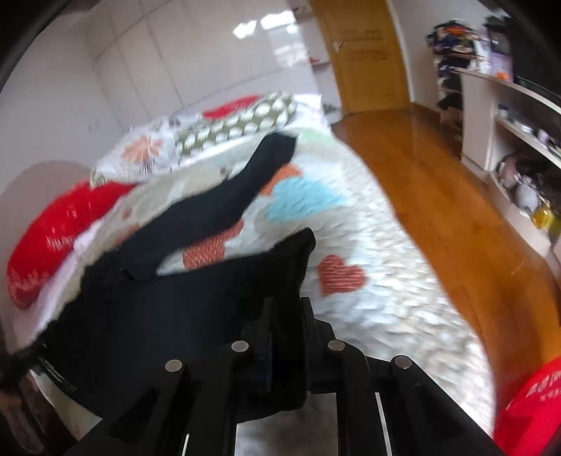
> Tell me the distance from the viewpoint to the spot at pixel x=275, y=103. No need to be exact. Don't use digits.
fifty-two centimetres
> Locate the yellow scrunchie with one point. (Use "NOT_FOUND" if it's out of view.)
NOT_FOUND
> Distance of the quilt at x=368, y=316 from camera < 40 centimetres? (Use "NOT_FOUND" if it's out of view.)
yes
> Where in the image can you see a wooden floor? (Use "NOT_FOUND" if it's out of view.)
x=438, y=193
